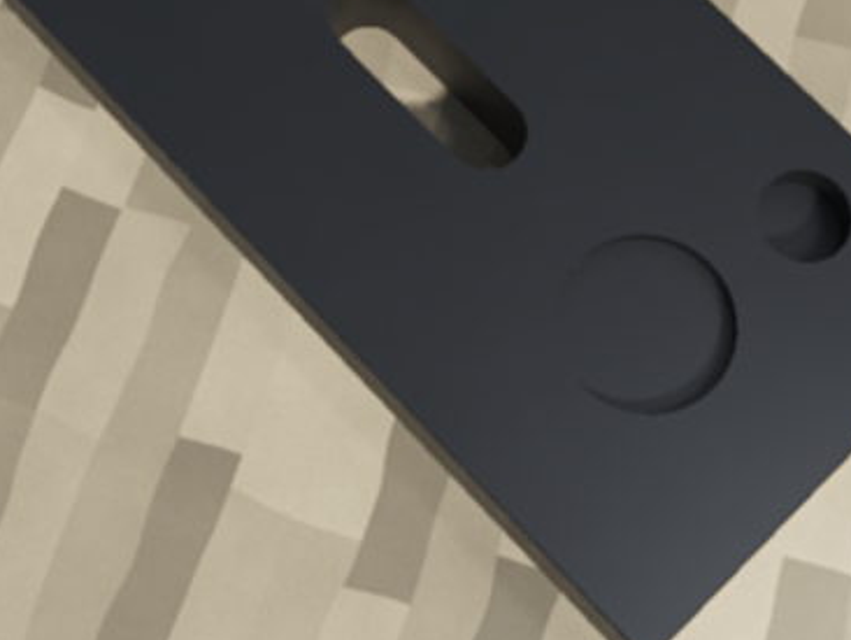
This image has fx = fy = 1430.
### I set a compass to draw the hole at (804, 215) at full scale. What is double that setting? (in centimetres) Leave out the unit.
2

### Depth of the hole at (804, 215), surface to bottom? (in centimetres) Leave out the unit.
1

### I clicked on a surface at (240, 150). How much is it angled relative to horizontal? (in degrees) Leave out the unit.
0

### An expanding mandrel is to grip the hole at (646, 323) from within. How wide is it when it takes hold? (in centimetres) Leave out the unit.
4

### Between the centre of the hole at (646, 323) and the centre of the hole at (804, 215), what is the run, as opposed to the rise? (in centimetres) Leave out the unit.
4

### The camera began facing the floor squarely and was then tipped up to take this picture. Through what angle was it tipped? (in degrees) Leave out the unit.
12

